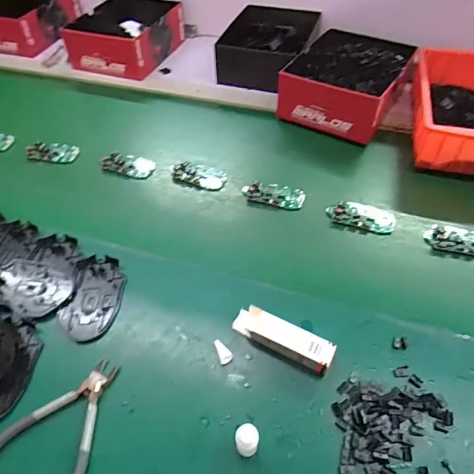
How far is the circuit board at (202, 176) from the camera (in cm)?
65.2
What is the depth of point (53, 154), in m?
0.69
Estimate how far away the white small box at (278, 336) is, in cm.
44.6
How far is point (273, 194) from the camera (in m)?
0.61
